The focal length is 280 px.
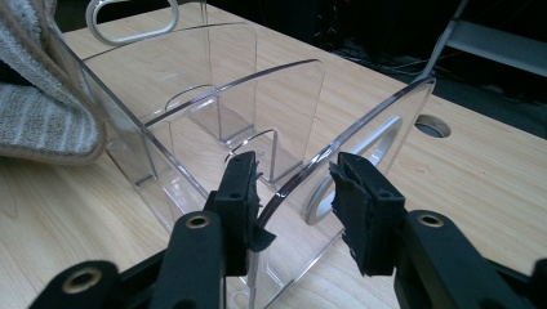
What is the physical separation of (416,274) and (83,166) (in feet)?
0.975

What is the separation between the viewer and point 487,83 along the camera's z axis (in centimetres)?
188.3

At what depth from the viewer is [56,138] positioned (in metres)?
0.210

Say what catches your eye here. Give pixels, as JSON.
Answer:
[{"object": "clear organizer", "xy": [213, 122]}]

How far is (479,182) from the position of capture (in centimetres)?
30.5

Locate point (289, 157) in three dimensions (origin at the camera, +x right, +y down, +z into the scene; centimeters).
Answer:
(1.8, 0.4, 29.8)

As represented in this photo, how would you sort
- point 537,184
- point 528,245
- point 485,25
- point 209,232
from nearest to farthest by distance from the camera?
point 209,232, point 528,245, point 537,184, point 485,25

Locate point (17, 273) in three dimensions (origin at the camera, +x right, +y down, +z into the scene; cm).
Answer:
(-17.9, 8.4, 19.6)

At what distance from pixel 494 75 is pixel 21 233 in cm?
243.9

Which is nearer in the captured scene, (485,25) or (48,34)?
(48,34)

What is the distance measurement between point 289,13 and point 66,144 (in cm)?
155.4

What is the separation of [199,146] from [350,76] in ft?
0.903

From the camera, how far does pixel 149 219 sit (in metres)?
0.235

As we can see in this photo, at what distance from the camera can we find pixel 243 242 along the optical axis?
0.249 ft

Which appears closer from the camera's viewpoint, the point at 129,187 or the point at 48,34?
the point at 48,34

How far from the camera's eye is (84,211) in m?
0.234

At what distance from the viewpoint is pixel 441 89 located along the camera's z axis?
1786 millimetres

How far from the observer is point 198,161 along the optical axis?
0.922 feet
